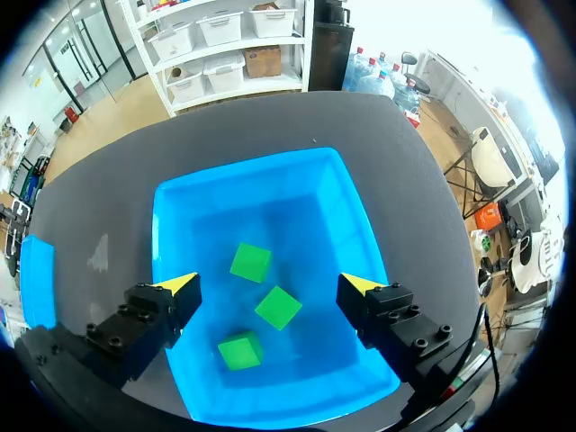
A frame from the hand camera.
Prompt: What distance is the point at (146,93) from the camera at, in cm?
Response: 165.2 centimeters

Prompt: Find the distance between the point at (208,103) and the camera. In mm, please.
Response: 1273 millimeters

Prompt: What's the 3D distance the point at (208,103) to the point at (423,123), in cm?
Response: 169.6 centimeters

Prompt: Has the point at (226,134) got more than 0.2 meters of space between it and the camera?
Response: yes

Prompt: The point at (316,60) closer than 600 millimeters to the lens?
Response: no

